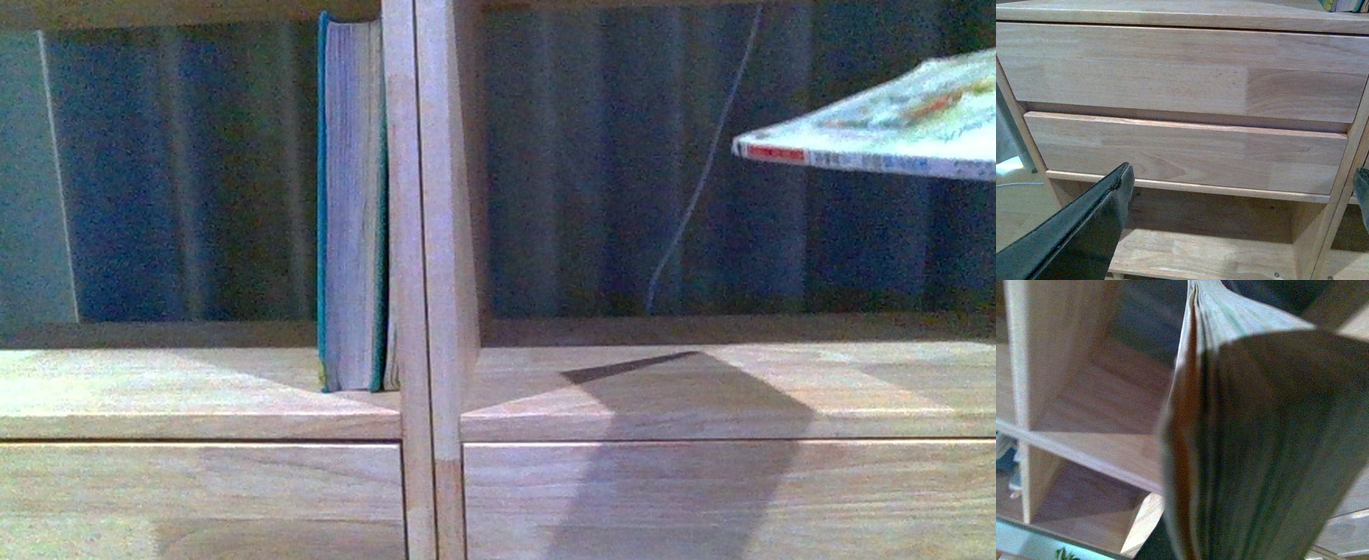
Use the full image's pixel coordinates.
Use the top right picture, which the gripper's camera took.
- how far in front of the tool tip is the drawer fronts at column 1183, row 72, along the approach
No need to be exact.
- 30 centimeters
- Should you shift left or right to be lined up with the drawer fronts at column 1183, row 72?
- left
